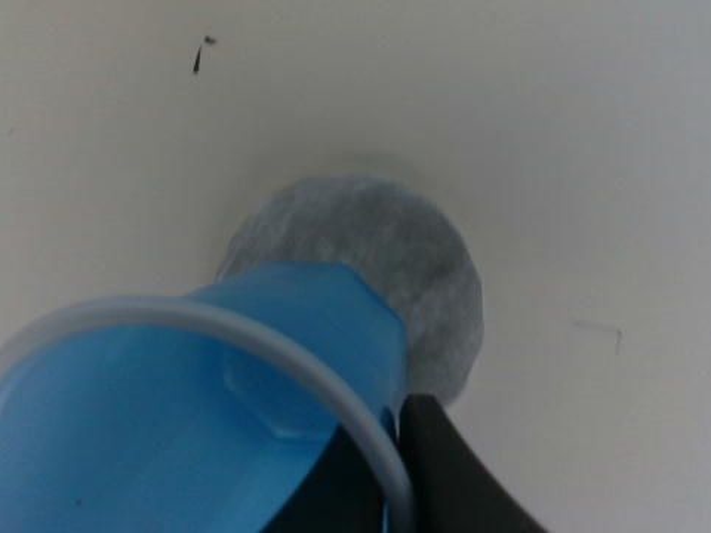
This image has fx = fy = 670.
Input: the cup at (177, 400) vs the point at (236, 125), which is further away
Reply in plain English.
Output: It's the point at (236, 125).
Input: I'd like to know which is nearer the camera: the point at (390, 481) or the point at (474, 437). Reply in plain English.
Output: The point at (390, 481) is in front.
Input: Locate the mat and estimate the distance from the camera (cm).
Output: (436, 289), 20.8 cm
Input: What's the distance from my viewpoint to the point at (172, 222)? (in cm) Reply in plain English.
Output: Estimated at 22.6 cm.
